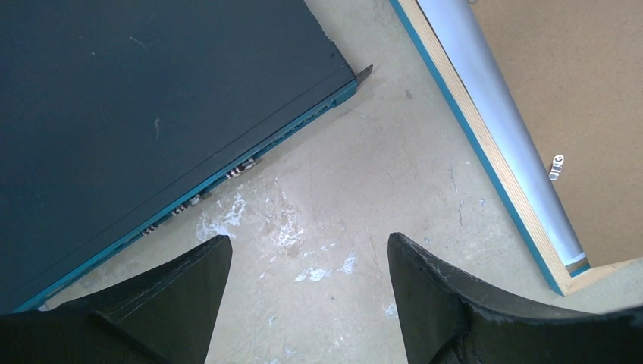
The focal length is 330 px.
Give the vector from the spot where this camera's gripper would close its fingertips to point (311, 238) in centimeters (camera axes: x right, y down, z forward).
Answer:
(-0.9, 3.3, 20.7)

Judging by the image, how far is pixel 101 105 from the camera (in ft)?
1.044

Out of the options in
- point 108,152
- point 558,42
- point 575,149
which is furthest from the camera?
point 108,152

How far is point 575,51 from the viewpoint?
268 mm

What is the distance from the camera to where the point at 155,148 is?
0.316 metres

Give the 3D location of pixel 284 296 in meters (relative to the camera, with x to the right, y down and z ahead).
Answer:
(-0.046, 0.123, 0.358)

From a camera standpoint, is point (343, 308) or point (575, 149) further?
point (343, 308)

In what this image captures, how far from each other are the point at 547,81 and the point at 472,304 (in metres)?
0.301

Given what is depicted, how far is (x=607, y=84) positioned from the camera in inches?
10.34

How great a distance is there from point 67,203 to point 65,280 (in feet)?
0.260

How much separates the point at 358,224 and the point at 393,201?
0.045 meters

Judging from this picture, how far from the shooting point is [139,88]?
12.42 inches

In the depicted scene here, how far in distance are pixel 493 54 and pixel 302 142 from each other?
0.207 m

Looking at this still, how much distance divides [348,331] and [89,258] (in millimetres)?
278

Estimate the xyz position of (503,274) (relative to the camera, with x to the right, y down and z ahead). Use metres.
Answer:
(0.188, 0.095, 0.344)

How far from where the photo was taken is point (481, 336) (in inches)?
2.51

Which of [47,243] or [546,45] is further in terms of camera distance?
[47,243]

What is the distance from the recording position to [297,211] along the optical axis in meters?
0.355

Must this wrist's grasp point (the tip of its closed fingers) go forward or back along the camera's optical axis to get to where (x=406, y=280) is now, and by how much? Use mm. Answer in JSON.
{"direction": "back", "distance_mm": 31}

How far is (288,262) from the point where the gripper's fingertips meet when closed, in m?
0.220

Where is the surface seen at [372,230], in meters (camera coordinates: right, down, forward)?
(0.050, 0.048, 0.351)

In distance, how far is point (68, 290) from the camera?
0.371 metres

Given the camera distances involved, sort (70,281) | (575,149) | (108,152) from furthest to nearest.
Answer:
(70,281) > (108,152) > (575,149)

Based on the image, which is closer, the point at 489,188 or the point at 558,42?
the point at 558,42

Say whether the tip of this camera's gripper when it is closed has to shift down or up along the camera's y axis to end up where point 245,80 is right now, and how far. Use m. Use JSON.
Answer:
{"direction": "up", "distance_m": 0.125}

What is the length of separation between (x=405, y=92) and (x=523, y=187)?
0.520 feet

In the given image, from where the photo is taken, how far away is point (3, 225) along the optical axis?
1.073 ft
